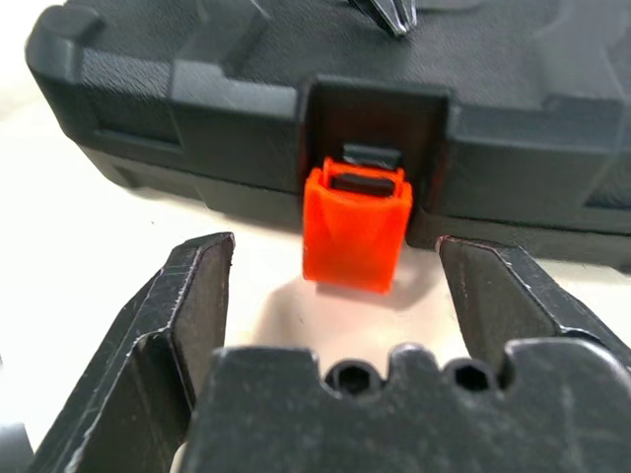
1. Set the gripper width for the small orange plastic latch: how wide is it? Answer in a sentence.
I'd say 0.027 meters.
